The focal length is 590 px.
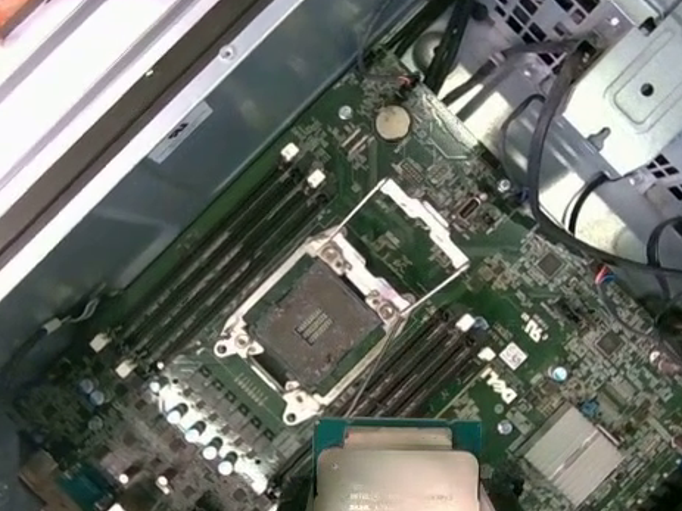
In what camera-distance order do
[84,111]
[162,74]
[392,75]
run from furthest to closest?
[84,111]
[392,75]
[162,74]

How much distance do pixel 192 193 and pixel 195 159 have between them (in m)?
0.038

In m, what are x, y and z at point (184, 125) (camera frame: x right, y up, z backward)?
(-0.060, 0.050, -0.228)

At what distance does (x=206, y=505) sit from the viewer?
336 millimetres

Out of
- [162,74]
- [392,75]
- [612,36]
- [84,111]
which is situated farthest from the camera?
[84,111]

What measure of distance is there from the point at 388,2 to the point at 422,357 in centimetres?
19.2

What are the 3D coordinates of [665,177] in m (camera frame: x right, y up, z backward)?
(0.192, 0.046, -0.337)

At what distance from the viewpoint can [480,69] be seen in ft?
1.166

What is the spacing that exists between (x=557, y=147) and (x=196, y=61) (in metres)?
0.243

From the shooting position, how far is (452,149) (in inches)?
13.40

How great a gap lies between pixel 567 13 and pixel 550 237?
12.2 cm

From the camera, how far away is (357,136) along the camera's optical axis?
1.116 feet

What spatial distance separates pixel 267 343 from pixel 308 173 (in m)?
0.100

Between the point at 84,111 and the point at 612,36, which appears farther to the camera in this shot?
the point at 84,111

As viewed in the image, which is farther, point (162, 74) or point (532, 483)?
point (532, 483)

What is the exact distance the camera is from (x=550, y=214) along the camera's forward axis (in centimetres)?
34.8

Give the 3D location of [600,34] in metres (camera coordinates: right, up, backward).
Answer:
(0.127, 0.108, -0.282)

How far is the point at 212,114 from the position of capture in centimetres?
23.9

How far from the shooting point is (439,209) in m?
0.339

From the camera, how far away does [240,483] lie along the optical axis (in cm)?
33.6

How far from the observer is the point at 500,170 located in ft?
1.117

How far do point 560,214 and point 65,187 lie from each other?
27.6 cm

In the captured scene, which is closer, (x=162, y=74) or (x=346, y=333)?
(x=162, y=74)
